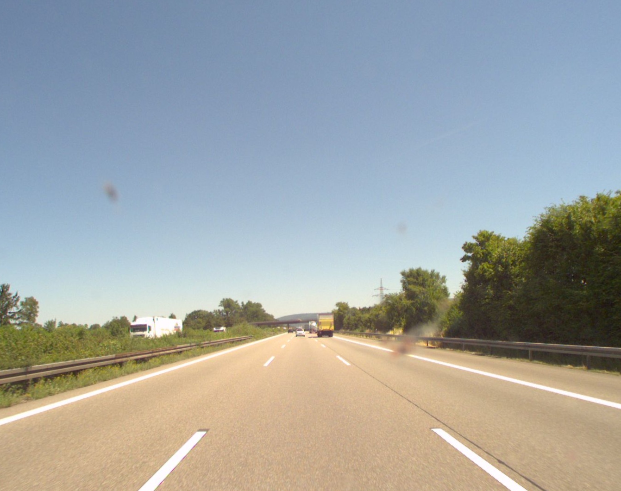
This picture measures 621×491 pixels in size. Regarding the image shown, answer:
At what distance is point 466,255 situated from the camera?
3202cm

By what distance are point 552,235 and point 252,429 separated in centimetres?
2121

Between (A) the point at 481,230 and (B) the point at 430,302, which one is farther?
(B) the point at 430,302

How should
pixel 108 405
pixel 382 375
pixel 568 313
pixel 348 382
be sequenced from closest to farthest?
1. pixel 108 405
2. pixel 348 382
3. pixel 382 375
4. pixel 568 313

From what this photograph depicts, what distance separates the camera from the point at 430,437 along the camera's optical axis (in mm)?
5859

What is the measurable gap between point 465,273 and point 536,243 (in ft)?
31.8

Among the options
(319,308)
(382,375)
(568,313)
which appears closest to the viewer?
(382,375)

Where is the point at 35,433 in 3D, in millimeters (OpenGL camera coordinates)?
(-4157, -2777, -6218)

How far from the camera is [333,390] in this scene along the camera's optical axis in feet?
34.1

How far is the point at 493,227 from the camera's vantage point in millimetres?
30575

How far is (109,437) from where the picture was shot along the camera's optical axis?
5848 millimetres

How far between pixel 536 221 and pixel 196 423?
73.4 feet

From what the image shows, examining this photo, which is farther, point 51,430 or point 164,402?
point 164,402

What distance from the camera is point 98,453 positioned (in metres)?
5.16

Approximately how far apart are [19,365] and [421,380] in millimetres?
10211

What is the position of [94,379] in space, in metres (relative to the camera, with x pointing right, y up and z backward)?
(-6.38, -3.88, -12.47)

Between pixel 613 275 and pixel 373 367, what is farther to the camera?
pixel 613 275

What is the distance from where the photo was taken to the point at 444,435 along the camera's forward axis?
19.5 ft

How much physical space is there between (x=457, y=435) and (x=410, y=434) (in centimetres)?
63

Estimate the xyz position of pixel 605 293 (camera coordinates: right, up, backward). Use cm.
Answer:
(1191, -206, -1869)

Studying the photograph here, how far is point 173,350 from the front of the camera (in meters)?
22.2

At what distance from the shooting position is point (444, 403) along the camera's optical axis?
8.48m

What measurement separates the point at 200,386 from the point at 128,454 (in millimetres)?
6558
